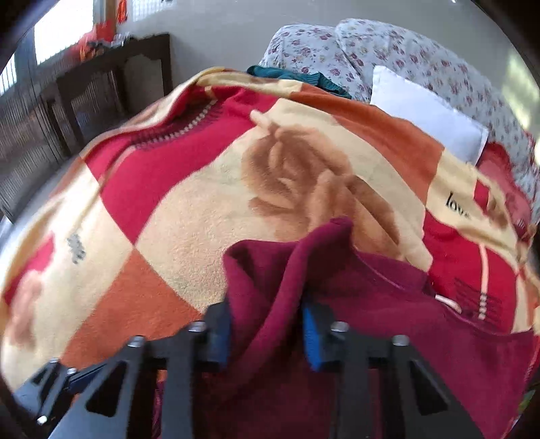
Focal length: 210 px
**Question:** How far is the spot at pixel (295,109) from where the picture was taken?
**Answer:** Approximately 23.5 cm

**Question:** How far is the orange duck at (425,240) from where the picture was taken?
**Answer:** No orange duck in view, so I can't say.

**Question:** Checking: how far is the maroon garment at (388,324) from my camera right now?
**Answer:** Approximately 9.9 cm

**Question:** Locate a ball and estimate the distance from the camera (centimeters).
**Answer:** I don't see a ball.

